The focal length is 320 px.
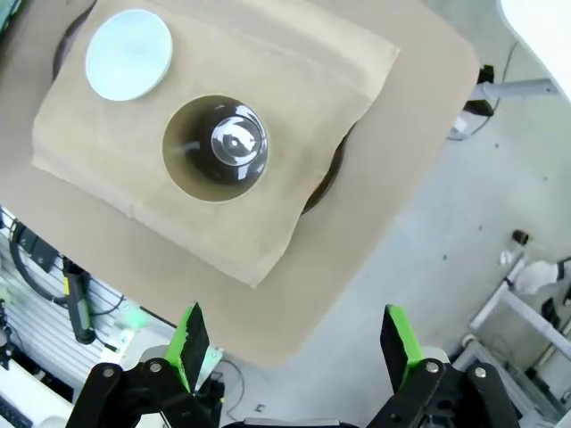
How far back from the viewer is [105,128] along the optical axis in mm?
372

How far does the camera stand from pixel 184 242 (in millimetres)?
434

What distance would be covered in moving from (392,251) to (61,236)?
133.8 cm

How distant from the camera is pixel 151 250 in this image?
435mm

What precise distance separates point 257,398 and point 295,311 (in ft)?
4.951

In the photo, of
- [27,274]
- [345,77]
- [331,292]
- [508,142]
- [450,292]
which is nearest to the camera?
[345,77]

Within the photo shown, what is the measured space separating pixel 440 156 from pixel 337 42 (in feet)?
3.812

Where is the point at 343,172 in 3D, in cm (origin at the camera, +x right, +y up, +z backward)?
(7.5, 6.6, -41.4)

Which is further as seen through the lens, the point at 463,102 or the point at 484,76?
the point at 484,76

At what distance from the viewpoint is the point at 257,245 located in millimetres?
416

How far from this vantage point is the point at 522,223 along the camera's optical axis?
143.7 centimetres

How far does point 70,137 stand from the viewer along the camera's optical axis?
366mm

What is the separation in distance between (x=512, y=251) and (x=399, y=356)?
1.836 meters

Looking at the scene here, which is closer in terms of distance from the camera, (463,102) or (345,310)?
(463,102)

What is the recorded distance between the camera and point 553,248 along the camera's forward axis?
4.921ft

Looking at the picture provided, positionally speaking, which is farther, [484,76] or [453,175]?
[453,175]

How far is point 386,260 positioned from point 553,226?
1130 mm

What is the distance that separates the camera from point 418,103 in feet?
1.284

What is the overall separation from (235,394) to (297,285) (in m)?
1.539

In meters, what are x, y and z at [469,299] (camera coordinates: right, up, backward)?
(1.011, -0.418, -1.557)

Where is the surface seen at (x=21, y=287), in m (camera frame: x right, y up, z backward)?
(-0.658, -0.159, -0.600)

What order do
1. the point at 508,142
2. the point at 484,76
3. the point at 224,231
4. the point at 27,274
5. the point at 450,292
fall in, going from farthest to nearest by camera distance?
the point at 450,292 > the point at 508,142 > the point at 484,76 > the point at 27,274 > the point at 224,231

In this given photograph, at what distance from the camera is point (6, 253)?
22.53 inches
